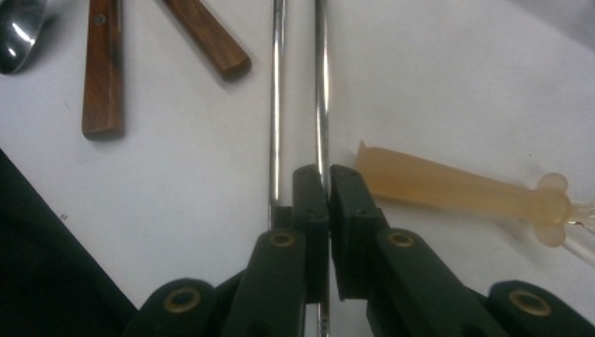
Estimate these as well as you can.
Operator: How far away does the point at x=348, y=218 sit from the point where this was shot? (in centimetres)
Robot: roughly 7.3 centimetres
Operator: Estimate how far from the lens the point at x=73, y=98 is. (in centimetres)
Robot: roughly 15.1 centimetres
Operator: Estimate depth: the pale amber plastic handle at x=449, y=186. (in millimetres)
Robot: roughly 115 millimetres
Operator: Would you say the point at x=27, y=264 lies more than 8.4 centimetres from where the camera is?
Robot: yes
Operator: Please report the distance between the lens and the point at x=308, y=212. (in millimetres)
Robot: roughly 78 millimetres
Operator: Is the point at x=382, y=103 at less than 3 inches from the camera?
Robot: no
